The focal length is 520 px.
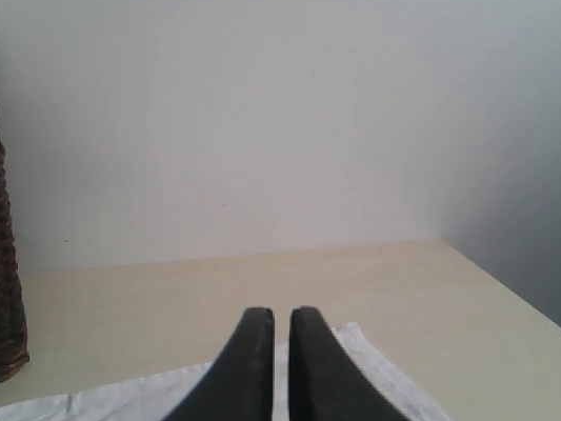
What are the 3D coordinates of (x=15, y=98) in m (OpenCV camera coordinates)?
(-0.318, -0.135, 0.626)

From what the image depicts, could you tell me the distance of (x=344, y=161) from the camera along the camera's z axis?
746 millimetres

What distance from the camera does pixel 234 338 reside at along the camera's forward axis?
0.100 m

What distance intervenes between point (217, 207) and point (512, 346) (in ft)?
1.337

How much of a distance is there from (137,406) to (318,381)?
1.419 feet

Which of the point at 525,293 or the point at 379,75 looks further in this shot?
the point at 525,293

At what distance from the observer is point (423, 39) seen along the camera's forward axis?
0.695 metres

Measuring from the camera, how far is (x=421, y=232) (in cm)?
82.1

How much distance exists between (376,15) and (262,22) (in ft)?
0.489

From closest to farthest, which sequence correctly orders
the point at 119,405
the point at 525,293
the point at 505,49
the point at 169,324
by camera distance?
1. the point at 119,405
2. the point at 169,324
3. the point at 505,49
4. the point at 525,293

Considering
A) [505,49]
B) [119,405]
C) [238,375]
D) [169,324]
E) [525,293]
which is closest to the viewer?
[238,375]

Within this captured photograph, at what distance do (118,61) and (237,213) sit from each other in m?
0.256

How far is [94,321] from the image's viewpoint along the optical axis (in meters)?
0.604

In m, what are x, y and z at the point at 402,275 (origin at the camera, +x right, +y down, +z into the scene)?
(0.170, 0.090, 0.727)

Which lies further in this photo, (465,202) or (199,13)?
(465,202)

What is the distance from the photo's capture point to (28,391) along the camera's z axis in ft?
1.599

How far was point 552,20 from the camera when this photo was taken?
71.9 centimetres

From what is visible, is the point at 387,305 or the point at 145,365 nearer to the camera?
the point at 145,365

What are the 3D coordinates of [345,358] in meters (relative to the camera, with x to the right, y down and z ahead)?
(0.011, 0.026, 0.090)

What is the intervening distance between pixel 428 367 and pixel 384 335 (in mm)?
67

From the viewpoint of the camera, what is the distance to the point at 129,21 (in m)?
0.616

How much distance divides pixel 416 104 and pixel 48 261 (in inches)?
21.86

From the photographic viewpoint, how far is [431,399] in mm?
480
